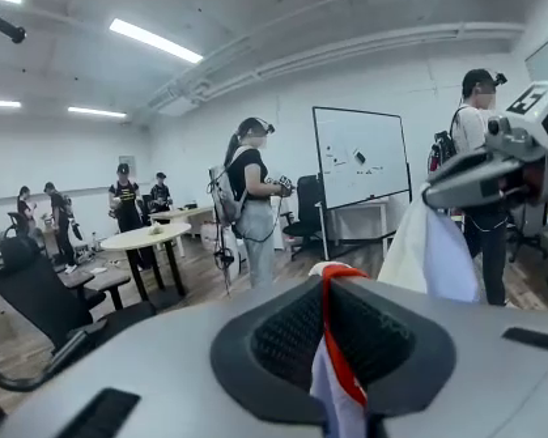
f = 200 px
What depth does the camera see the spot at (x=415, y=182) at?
86.2 in
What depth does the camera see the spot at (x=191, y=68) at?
98.1 in
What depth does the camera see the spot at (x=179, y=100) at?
130.6 in
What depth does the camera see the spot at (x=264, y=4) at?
72.4 in
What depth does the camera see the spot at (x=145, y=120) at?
186.7 in
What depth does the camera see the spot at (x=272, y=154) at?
126.7 in
